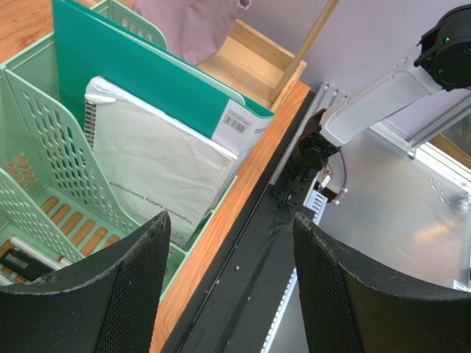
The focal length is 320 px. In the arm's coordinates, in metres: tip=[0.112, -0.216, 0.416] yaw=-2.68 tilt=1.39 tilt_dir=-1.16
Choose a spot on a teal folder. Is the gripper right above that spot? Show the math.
Teal folder: pixel (158, 81)
Where the gripper would land: (157, 314)
Gap right in the image ≈ -0.048 m
Gap up in the image ≈ 0.194 m
Image right, in the arm's axes = (cos(yaw), sin(yaw)) = (cos(-2.68), sin(-2.68)) = (-0.895, -0.445)
Image up, in the arm's axes = (-sin(yaw), cos(yaw)) = (0.445, -0.895)
Move = gap right × image right + gap up × image up = -0.048 × (-0.895, -0.445) + 0.194 × (0.445, -0.895) = (0.129, -0.152) m
Goal = tip + move = (0.112, -0.216) + (0.129, -0.152) = (0.241, -0.368) m
Length of the move = √(0.129² + (-0.152)²) = 0.199 m
Lined up (within 0.02 m)? 0.199 ≥ 0.02, so no
